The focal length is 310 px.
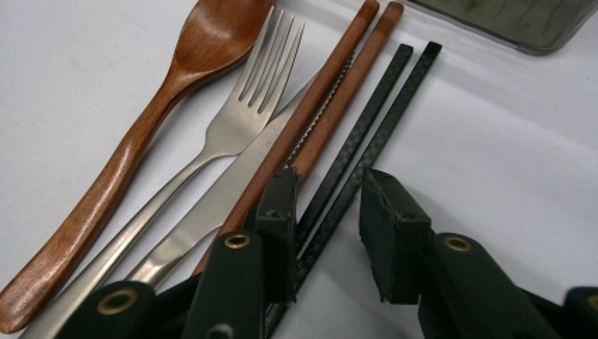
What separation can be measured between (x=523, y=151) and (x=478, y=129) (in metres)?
0.017

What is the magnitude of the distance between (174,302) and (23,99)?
162 millimetres

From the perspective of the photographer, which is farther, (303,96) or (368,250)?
(303,96)

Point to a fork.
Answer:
(240, 112)

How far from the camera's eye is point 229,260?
6.1 cm

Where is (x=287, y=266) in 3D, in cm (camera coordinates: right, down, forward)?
(-0.3, 2.2, 7.0)

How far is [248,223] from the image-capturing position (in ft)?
0.265

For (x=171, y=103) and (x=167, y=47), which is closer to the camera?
(x=171, y=103)

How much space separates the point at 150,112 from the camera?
12.8cm

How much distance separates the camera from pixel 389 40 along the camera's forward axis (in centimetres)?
14.0

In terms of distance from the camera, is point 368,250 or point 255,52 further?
point 255,52

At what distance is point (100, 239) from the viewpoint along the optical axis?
0.123 meters

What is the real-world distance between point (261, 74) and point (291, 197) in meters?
0.073

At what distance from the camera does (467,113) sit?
0.122 meters

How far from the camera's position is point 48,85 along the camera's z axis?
0.158m

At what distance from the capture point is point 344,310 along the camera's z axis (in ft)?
0.329

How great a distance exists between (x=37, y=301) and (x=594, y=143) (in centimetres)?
21.3

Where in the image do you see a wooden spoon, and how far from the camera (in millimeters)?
[151,120], 128 millimeters

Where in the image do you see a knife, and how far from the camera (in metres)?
(212, 205), 0.120 metres

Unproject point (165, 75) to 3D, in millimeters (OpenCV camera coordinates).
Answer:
(-65, -46, 149)
